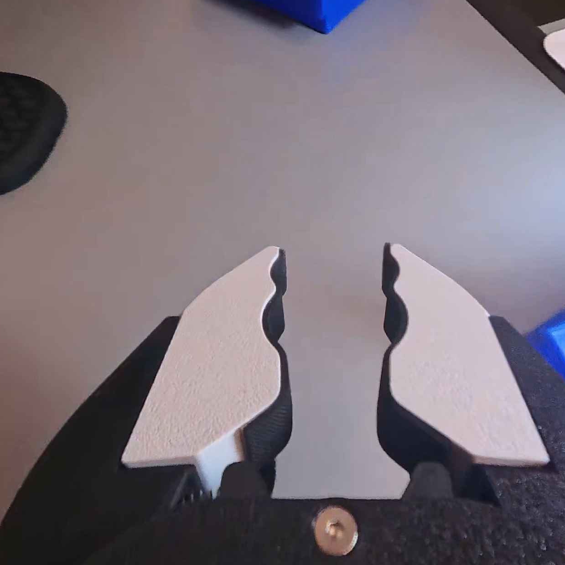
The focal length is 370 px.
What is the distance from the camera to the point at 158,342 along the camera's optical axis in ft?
0.300

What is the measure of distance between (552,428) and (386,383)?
0.031m

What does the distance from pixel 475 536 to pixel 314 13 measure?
0.430m

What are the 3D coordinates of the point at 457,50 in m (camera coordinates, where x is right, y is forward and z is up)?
(0.188, 0.359, 0.247)

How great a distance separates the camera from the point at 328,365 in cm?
24.3

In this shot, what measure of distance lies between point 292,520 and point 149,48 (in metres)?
0.451

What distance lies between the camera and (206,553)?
0.050 m

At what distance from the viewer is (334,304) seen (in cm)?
25.9

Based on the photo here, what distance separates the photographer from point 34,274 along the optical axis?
292 millimetres

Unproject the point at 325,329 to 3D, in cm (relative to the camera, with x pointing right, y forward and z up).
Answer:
(3.3, 25.2, -3.2)

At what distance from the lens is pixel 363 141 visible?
1.044 feet

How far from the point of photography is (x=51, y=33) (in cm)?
40.6

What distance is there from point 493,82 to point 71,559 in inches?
17.38

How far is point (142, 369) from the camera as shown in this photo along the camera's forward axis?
8.5 cm

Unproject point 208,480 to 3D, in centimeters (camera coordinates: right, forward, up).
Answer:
(-1.2, 6.8, -3.4)

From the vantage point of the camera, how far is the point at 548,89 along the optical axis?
32.7 cm
